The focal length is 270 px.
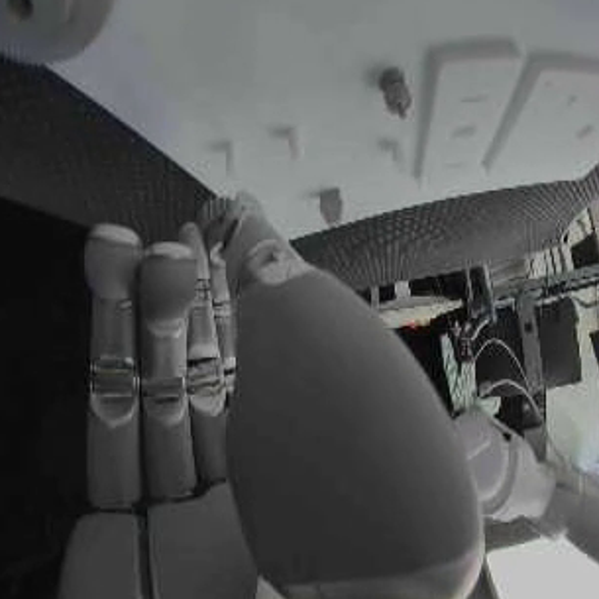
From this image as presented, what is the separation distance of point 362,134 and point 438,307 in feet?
4.351

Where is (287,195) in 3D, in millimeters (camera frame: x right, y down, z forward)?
(-9, -71, 221)

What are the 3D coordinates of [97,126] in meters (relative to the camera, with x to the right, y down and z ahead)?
(-0.112, -0.081, 0.111)

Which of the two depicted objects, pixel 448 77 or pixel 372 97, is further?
pixel 372 97

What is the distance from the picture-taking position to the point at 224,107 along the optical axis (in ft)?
0.412

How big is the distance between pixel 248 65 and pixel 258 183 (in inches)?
3.65

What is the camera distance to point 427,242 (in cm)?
38.5

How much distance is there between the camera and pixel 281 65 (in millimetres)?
110

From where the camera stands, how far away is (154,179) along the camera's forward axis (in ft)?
0.557

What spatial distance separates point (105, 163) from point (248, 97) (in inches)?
4.07

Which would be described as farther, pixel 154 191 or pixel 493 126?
pixel 154 191

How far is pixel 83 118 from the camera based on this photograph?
0.102m

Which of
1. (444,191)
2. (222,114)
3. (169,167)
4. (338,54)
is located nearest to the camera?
(338,54)

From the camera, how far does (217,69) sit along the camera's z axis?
104 mm

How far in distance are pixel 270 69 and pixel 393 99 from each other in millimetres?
62

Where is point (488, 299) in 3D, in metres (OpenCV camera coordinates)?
(0.812, -0.010, 0.981)

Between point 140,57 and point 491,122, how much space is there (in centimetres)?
20.5

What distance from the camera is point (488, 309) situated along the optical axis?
3.270 feet

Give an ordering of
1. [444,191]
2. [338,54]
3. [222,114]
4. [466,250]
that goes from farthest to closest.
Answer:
[466,250] > [444,191] > [222,114] > [338,54]

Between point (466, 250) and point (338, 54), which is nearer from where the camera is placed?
point (338, 54)

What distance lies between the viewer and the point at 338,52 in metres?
0.105

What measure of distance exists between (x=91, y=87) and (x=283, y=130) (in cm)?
10.9

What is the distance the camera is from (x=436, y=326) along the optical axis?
2334 millimetres
